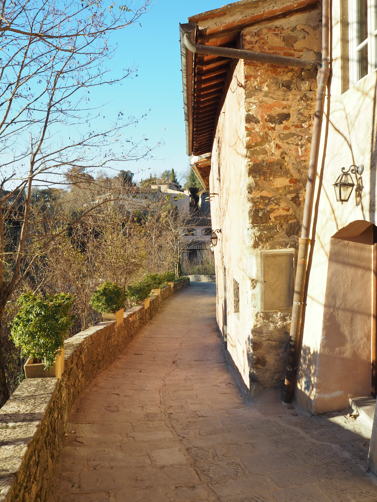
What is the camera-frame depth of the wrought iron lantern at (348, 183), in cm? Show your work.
Edge pixels: (356, 165), (356, 205)
True size across the line of sight ≈ 35.2 cm
Size in the image = 205 - 165 = 40 px
Focal length ≈ 360 px
Depth = focal length · true size / size in the image = 360 · 35.2 / 40 = 316.8 cm
